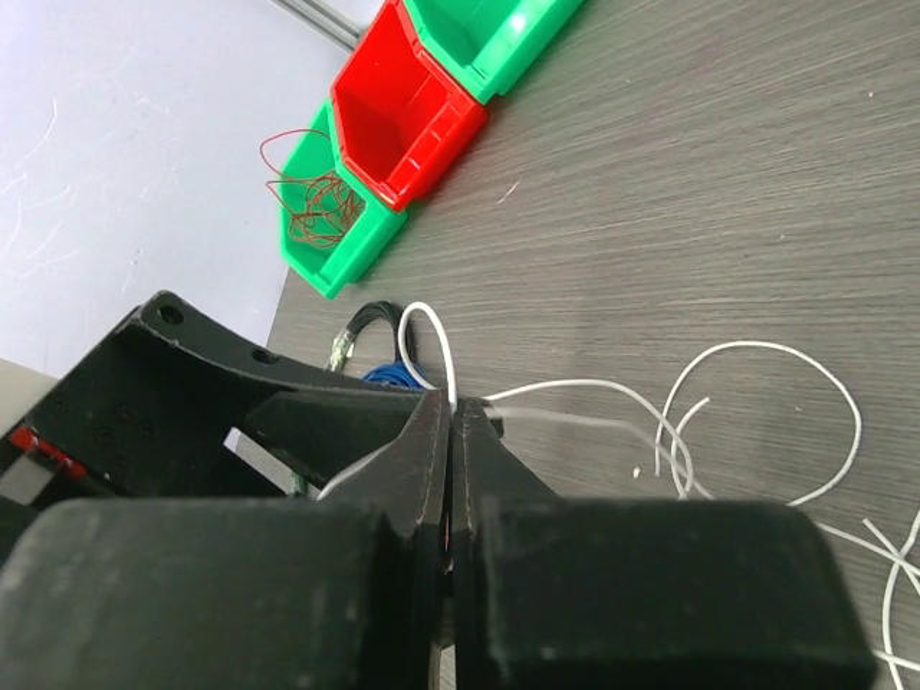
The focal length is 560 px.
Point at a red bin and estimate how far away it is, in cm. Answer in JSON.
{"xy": [407, 118], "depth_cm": 59.5}
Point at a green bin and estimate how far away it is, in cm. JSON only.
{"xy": [327, 266], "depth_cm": 55.2}
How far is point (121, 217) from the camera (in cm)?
69.4
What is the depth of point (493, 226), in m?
0.435
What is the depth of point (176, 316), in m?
0.182
